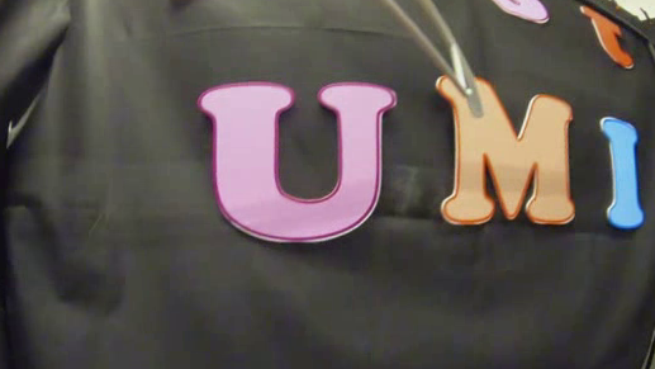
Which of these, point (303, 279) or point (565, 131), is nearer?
point (303, 279)

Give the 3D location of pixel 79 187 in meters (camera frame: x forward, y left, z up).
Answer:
(0.539, 0.373, 0.016)

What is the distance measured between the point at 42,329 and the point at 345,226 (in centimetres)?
50.2

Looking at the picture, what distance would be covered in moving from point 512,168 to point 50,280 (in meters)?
0.789

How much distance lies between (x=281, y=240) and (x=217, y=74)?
1.070 feet

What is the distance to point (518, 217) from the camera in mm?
672

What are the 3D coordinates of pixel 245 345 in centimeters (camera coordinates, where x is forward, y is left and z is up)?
(54.8, 12.1, -27.0)

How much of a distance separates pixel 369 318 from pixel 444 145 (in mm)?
349

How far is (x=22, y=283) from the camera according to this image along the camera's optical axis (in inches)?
18.34

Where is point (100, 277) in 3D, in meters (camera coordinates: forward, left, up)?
(0.516, 0.335, -0.141)

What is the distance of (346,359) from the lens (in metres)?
0.573

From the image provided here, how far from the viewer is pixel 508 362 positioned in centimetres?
61.7

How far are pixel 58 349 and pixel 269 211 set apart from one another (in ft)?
1.335

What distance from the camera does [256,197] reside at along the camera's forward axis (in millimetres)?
598

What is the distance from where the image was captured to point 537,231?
2.212 feet

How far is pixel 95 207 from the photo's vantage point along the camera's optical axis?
54.2 cm

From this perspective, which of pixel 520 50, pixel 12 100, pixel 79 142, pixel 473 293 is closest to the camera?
pixel 12 100

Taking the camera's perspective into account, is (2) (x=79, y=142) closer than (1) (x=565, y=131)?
Yes

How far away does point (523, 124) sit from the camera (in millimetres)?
698

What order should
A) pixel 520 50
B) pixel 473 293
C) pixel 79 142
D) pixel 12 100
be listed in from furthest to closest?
pixel 520 50 → pixel 473 293 → pixel 79 142 → pixel 12 100

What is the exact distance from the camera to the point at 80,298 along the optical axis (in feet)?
1.632

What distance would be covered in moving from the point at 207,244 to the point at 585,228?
717mm

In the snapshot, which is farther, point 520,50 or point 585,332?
point 520,50
